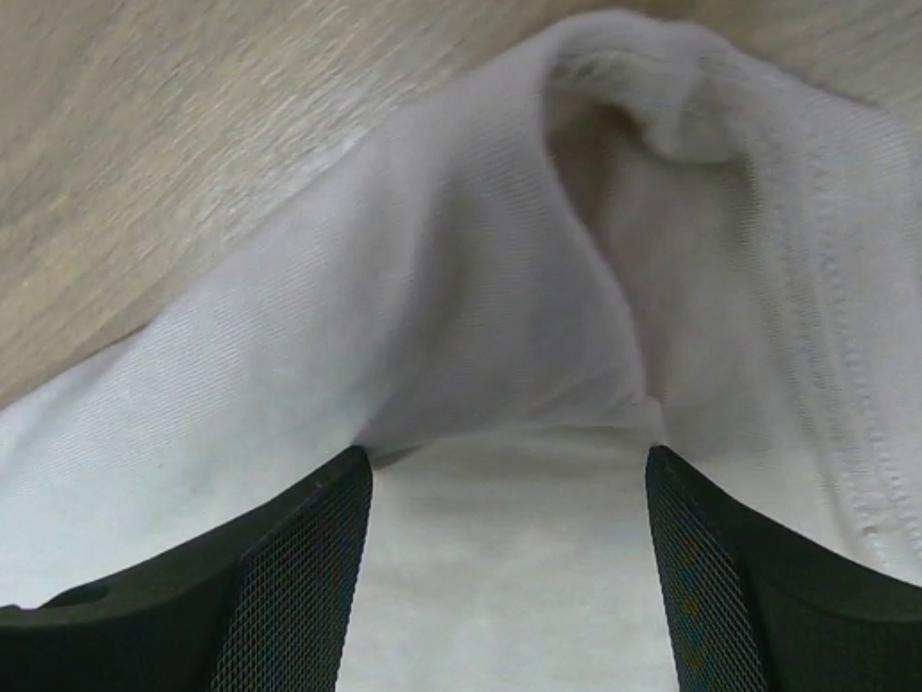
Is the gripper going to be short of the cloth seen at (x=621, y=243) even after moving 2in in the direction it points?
nope
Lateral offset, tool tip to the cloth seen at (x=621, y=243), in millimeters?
right 22mm
